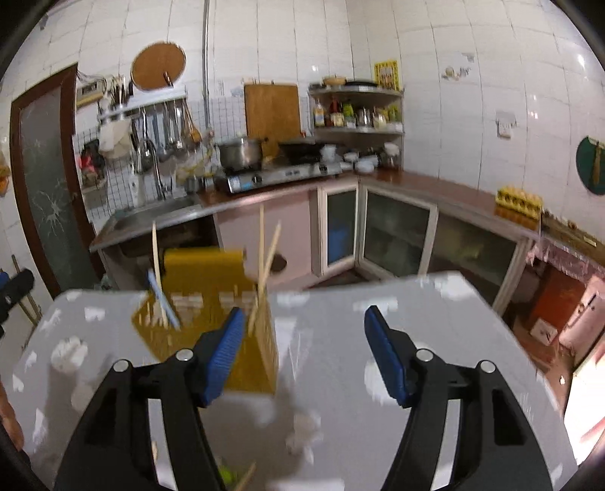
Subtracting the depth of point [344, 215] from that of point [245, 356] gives -1.26 m.
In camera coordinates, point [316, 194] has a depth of 1.29 m.
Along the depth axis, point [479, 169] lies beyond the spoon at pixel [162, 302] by 0.92 m.
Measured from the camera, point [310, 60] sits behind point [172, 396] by 1.40 m.
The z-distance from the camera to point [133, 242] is 0.88 m.
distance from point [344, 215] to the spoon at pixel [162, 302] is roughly 1.32 m
